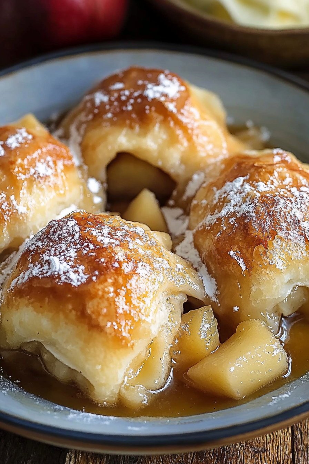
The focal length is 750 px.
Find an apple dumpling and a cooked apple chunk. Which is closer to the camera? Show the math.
Apple dumpling: at (149, 129), depth: about 35.2 cm
Cooked apple chunk: at (241, 362), depth: about 28.8 cm
Comparison: 28.8 < 35.2
Closer: cooked apple chunk
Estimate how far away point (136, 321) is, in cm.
28.1
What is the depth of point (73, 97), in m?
0.422
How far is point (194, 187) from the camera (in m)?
0.354
